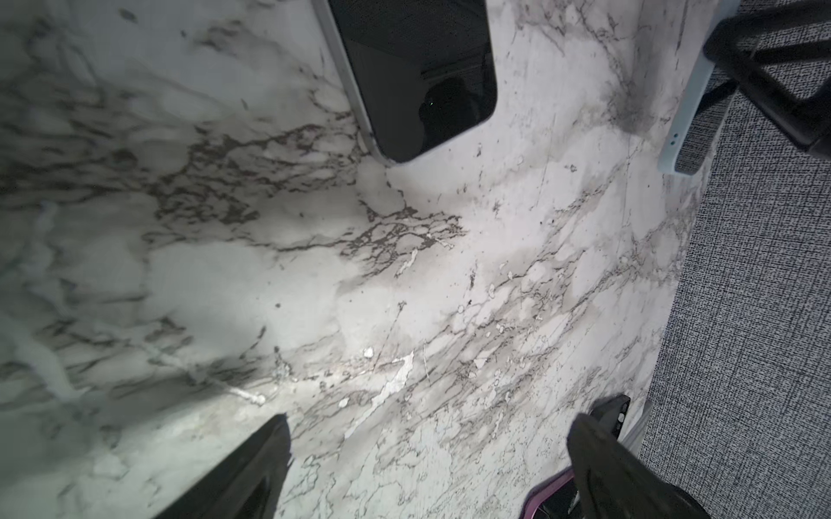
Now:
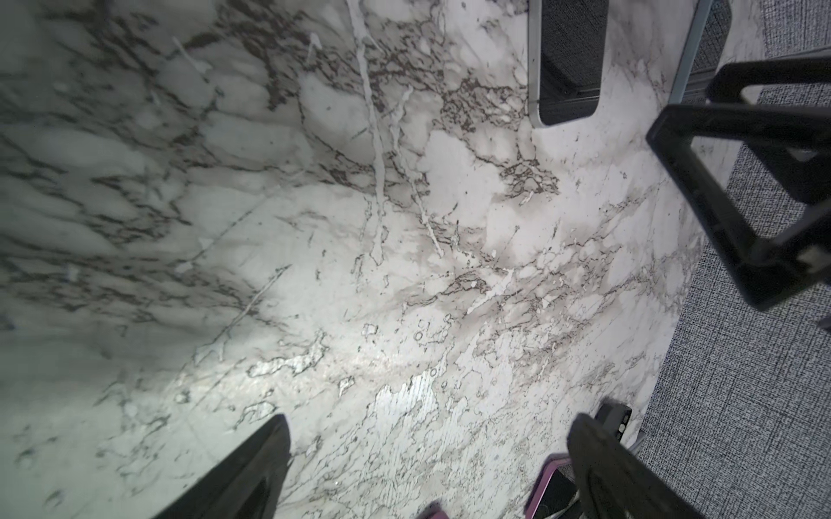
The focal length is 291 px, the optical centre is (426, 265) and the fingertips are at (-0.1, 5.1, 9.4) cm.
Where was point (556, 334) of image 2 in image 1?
[508, 383]
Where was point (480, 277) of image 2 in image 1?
[353, 389]
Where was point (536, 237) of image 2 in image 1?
[441, 299]
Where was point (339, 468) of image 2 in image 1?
out of view
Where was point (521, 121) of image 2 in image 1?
[359, 169]
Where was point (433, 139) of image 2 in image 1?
[159, 264]
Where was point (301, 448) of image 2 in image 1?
out of view
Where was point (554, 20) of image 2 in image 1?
out of view
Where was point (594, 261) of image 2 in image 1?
[546, 284]
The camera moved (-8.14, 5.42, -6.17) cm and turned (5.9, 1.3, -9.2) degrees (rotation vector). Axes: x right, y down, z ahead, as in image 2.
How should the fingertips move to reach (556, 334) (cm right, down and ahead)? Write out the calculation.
Match in image 1: (508, 383)
Lens distortion: small
Corrected for the turn = (508, 383) rotated by (-5.9, -1.3, 9.2) degrees = (482, 431)
Shift in y = 431 - 334 = 97 px
Pixels from centre = 431 - 265 = 166 px
Depth = (focal length * move down - pixels from centre * move ahead) / shift = (291 * 5.42 - 166 * (-6.17)) / 97 = (1577.22 - (-1024.22)) / 97 = 2601.44 / 97 = 26.8 cm
Right of the camera ~ 12.0 cm
Down from the camera ~ 5.9 cm
From the fingertips = (right, down, depth) - fingertips = (12.0, 5.9, 26.8) - (-0.1, 5.1, 9.4) = (12.1, 0.8, 17.4) cm
Between the fingers? no
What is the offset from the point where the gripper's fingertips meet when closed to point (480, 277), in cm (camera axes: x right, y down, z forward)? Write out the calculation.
Match in image 1: (353, 389)
Lens distortion: small
Corrected for the turn = (353, 389) rotated by (-5.9, -1.3, 9.2) degrees = (320, 412)
Shift in x = 320 - 480 = -160 px
Pixels from centre = 320 - 426 = -106 px
Depth = (focal length * move right - pixels from centre * move ahead) / shift = (291 * (-8.14) - (-106) * (-6.17)) / (-160) = (-2368.74 - 654.02) / (-160) = -3022.76 / (-160) = 18.9 cm
Right of the camera = (x - centre x) * depth / focal length = (480 - 426) * 18.9 / 291 = 3.5 cm
Down from the camera = (y - centre y) * depth / focal length = (277 - 265) * 18.9 / 291 = 0.8 cm
From the fingertips = (right, down, depth) - fingertips = (3.5, 0.8, 18.9) - (-0.1, 5.1, 9.4) = (3.6, -4.3, 9.5) cm
Between the fingers? no
